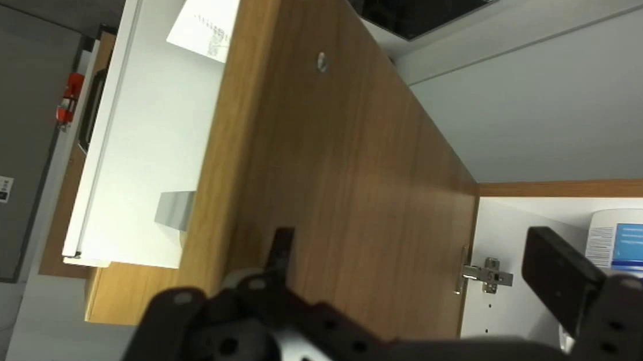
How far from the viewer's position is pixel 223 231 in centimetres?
14.0

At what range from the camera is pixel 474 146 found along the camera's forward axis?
100.7 cm

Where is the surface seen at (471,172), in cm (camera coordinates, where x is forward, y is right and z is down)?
(99.9, 35.4, -1.8)

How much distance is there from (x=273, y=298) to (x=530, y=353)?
0.061 m

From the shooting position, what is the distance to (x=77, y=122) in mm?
3240

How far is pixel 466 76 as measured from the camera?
3.553 feet

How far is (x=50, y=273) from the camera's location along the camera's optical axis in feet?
9.873

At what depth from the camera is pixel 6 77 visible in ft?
10.508

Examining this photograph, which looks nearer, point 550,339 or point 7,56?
point 550,339

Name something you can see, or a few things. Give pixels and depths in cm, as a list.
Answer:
- white panel (154,136): 159.7 cm
- metal hinge (487,273): 53.3 cm

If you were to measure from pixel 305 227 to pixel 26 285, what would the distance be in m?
3.593

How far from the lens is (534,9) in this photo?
94.8 centimetres

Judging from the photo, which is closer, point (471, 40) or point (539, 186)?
point (539, 186)

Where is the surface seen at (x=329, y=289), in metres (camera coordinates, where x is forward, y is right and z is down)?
(0.202, 0.004, 0.052)

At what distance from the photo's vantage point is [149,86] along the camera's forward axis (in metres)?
1.584

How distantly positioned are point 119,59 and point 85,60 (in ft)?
7.499

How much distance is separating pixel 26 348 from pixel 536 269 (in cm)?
370.6

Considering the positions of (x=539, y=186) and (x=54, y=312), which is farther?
(x=54, y=312)
